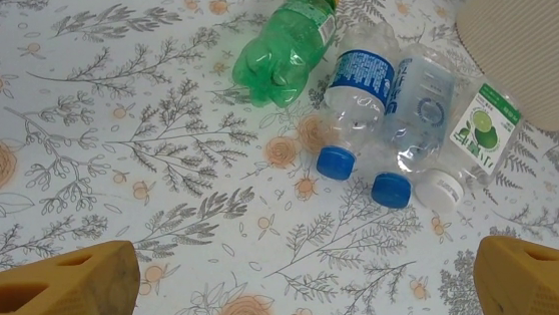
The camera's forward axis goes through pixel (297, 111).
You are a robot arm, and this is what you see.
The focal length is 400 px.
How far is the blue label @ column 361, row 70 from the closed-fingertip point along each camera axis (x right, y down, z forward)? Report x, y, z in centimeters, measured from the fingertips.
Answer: (5.4, -7.1, 25.8)
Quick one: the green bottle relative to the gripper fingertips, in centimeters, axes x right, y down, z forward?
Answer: (-2.0, -7.1, 22.1)
